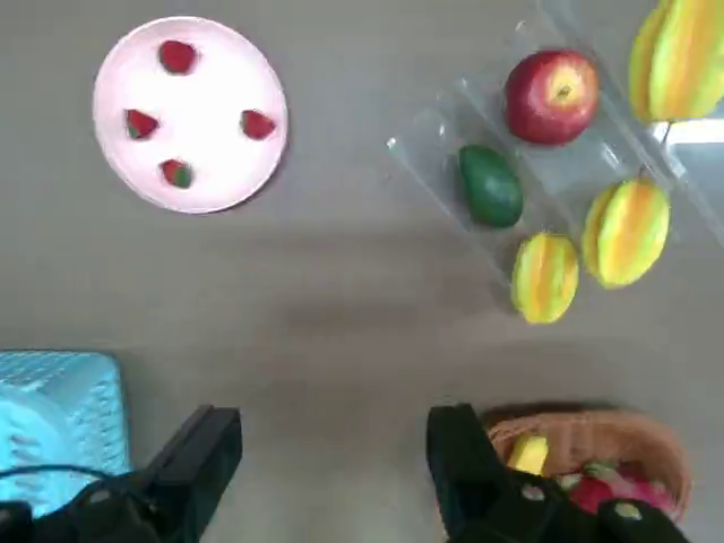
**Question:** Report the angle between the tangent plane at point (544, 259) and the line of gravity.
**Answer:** 61°

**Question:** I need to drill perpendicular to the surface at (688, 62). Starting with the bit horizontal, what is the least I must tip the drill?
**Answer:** 58°

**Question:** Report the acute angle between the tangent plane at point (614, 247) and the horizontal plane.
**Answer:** 18°

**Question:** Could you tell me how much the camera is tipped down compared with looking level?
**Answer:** 76°

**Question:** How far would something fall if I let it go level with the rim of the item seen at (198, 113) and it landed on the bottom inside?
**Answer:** 0.5in

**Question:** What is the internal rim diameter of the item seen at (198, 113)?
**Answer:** 7.3in

